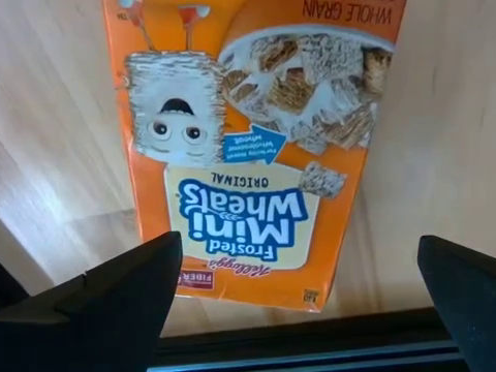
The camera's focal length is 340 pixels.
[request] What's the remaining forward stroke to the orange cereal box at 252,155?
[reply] Approximately 0.006 m.
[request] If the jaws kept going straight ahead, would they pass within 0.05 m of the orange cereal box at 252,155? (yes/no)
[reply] yes
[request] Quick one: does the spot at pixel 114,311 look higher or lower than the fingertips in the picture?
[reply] Lower.
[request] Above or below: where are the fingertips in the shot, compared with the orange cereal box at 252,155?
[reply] Below.
